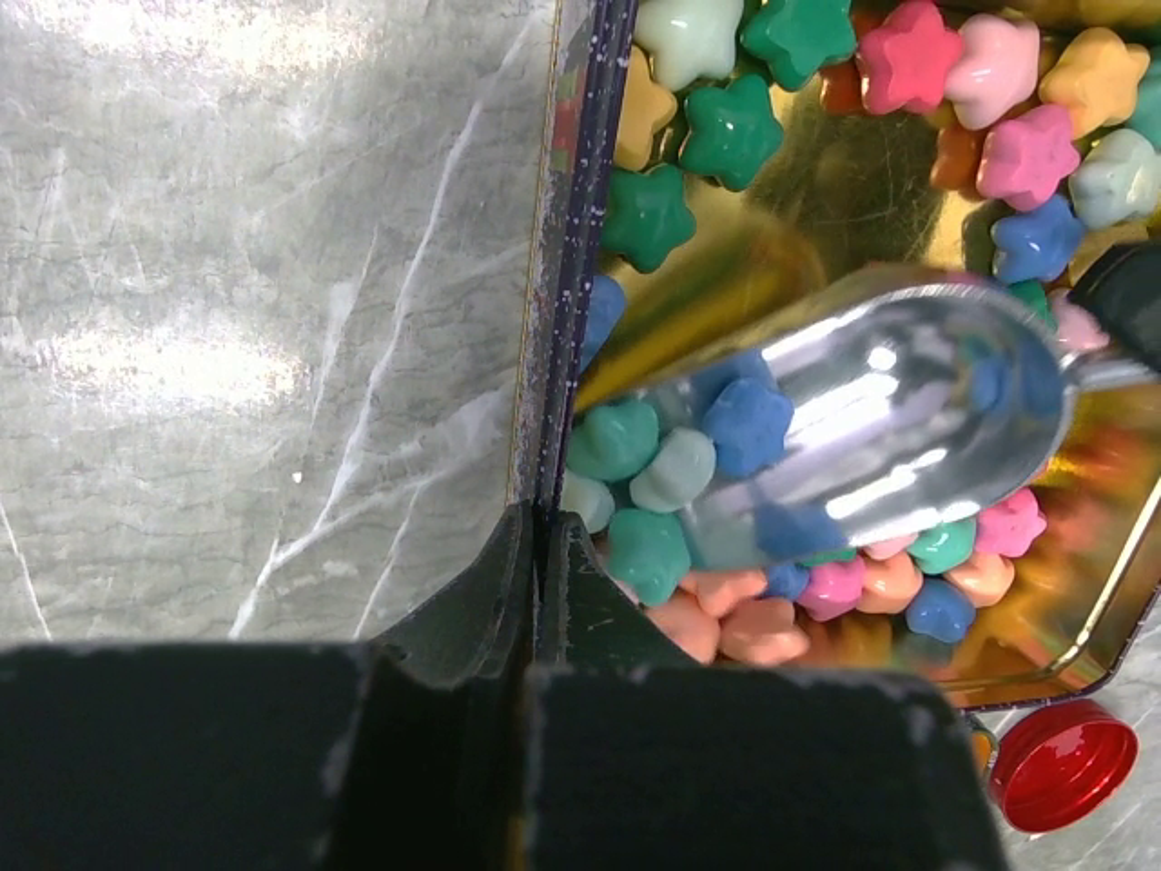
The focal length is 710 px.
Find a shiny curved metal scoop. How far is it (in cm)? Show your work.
Position in the image: (933, 391)
Endpoints: (855, 274), (943, 520)
Span in the image = √((943 − 855)² + (520 − 274)²) = 261 px
Real span ≈ 5.6 cm
Distance from the camera = focal length × real span ÷ span in the image = 710 × 5.6 ÷ 261 = 15.2 cm
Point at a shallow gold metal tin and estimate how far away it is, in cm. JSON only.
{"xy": [844, 200], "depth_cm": 17.6}
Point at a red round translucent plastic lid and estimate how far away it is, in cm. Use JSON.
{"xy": [1065, 757], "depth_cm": 30.2}
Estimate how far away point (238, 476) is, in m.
0.176
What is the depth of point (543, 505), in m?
0.134
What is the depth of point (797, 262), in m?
0.179
